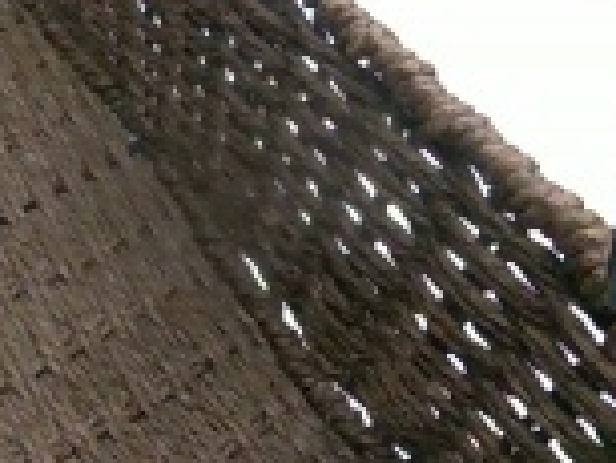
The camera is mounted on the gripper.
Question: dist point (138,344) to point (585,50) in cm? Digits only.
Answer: 23.5

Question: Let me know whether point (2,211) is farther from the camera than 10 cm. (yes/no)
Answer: Yes.

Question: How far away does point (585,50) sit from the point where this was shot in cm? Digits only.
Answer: 37.9

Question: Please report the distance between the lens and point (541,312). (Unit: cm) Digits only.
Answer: 17.0

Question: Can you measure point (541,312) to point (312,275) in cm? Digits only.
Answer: 8.0

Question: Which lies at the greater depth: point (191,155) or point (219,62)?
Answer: point (191,155)

